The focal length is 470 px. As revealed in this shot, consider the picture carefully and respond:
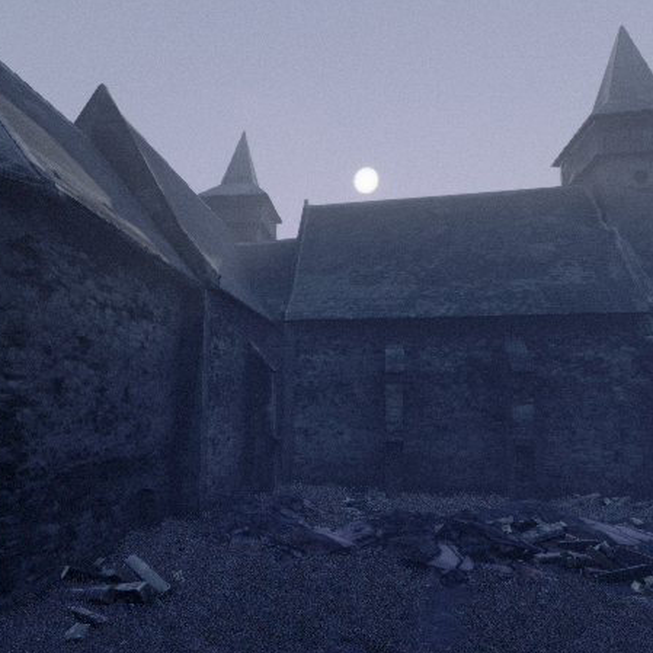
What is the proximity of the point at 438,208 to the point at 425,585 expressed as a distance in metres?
17.6

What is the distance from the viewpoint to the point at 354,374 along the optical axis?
1861cm

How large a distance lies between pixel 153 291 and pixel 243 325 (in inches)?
217

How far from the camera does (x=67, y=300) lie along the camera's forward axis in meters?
8.23

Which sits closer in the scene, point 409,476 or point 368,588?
point 368,588

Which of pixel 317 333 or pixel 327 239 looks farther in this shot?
pixel 327 239

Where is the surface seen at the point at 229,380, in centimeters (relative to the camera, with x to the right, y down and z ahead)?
(-327, 181, 1507)

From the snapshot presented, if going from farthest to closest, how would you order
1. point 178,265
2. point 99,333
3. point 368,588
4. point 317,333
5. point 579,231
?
point 579,231
point 317,333
point 178,265
point 99,333
point 368,588

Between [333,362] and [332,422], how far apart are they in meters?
2.38

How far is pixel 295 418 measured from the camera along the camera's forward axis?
734 inches

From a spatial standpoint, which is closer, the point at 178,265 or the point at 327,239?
the point at 178,265

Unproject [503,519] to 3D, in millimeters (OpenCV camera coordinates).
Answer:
(4577, 5090, 12341)

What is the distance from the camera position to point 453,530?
1153 centimetres

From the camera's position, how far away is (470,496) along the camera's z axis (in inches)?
651

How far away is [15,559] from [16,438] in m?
1.91

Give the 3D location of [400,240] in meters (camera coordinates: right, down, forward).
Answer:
(3.19, -3.74, 21.52)

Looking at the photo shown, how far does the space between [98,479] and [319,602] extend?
16.4 ft

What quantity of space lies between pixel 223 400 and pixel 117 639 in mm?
9055

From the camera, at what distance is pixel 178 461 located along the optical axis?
12.6 meters

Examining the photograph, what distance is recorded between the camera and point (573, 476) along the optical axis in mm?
17077

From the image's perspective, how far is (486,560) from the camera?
10449 mm

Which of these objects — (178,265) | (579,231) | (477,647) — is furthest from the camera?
(579,231)

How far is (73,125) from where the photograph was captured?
543 inches
